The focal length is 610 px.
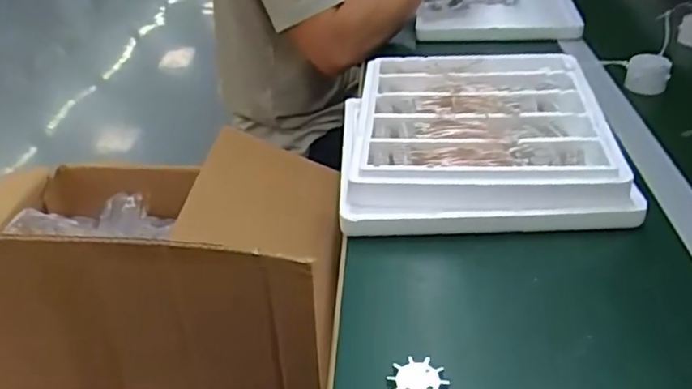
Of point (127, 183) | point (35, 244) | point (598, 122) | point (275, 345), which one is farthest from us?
point (127, 183)

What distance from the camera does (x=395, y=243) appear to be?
0.563 metres

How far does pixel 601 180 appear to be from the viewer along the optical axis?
537 mm

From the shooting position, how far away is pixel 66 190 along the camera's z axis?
2.998 ft

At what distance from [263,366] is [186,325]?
79mm

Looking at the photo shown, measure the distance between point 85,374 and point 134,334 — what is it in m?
0.078

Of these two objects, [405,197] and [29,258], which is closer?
[29,258]

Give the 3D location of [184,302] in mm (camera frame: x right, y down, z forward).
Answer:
(-134, 90, 508)

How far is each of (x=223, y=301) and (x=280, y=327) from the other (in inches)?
2.08

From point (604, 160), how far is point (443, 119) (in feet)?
0.537

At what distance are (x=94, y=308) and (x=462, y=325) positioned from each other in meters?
0.333

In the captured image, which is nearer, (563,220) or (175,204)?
(563,220)

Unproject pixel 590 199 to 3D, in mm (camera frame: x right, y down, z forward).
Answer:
(216, 5, 541)

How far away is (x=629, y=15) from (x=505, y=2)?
0.836 meters

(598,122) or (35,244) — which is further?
(598,122)

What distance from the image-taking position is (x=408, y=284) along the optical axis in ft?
1.894

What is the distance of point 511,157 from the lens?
56.5cm

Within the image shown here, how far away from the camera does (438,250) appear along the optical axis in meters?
0.565

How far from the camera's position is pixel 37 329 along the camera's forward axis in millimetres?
535

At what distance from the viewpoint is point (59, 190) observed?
36.05 inches

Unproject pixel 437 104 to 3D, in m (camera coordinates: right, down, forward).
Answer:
(0.098, -0.097, 0.658)

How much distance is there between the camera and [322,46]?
93.6 centimetres

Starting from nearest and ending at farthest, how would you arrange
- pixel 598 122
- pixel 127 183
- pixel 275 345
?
pixel 275 345 → pixel 598 122 → pixel 127 183
